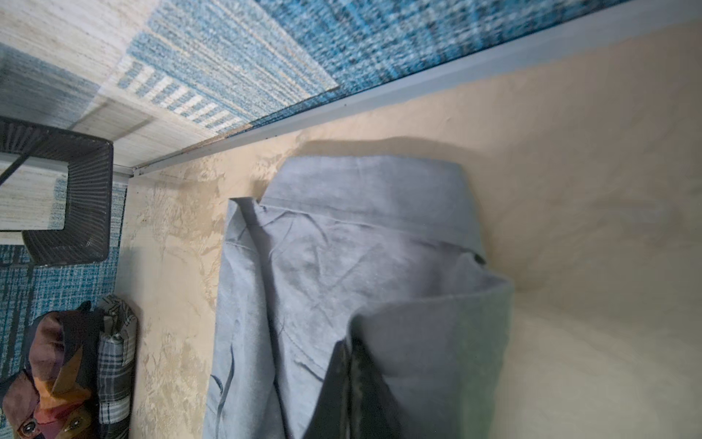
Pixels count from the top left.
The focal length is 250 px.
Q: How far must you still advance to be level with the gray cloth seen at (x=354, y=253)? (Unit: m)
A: 0.06
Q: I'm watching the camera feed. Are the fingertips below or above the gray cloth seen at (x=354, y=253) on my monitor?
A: below
